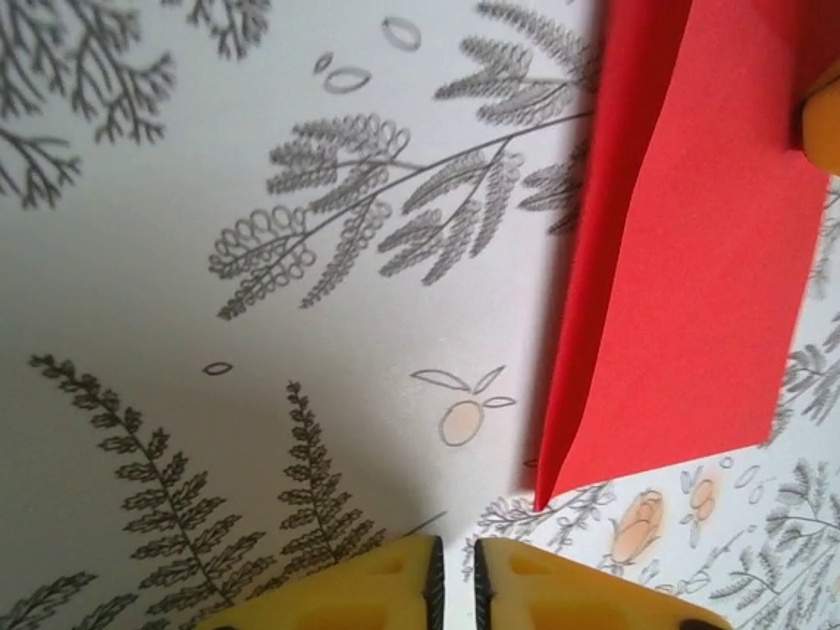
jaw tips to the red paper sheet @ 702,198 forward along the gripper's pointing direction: 2.0 inches
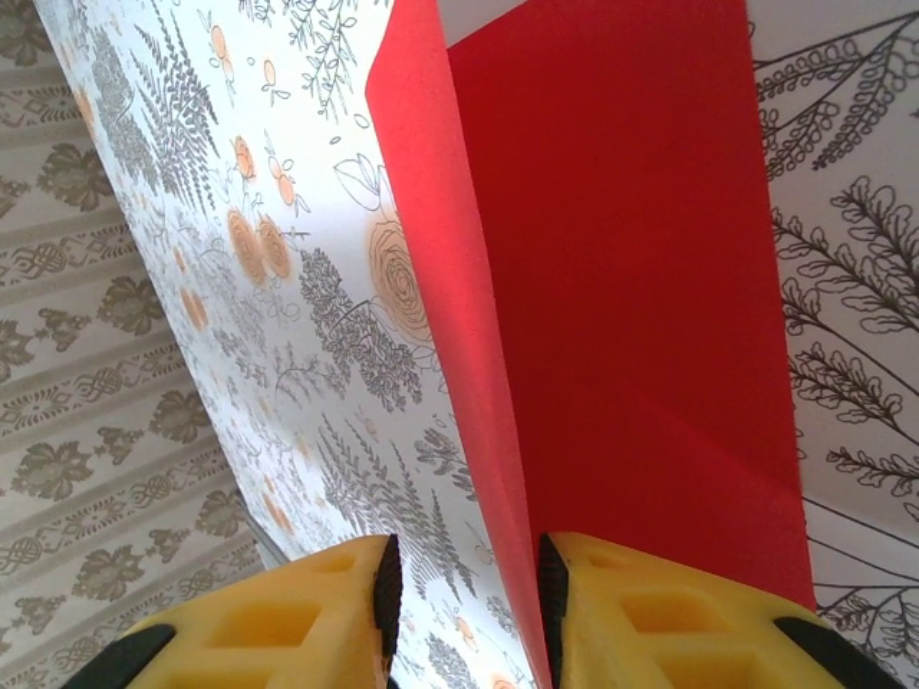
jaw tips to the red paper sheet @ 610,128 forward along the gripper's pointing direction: 1.1 inches
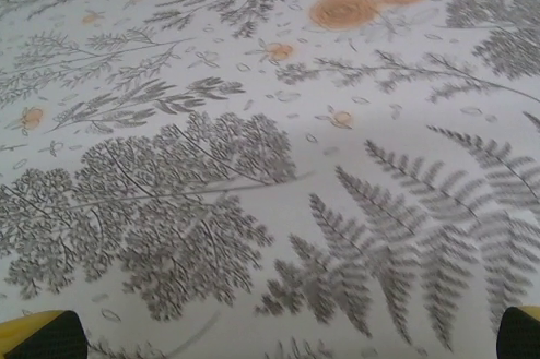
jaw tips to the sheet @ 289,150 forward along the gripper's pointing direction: 4.5 inches
